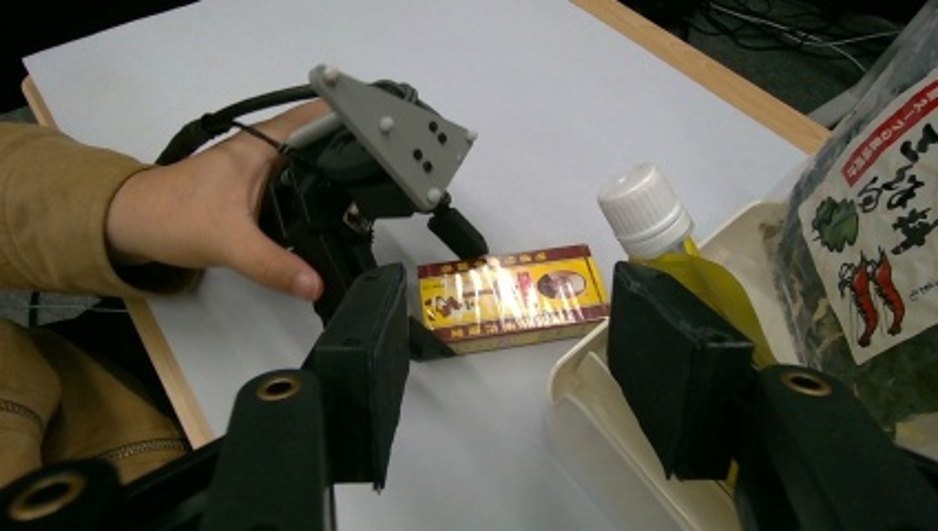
> Which direction, right or left, would a robot push the seaweed bag at (855, 251) to get it to the yellow box at (503, 302)? Return JSON.
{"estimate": "left"}
> Is the yellow box at (503, 302) thinner than 4 cm in width? Return JSON.
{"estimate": false}
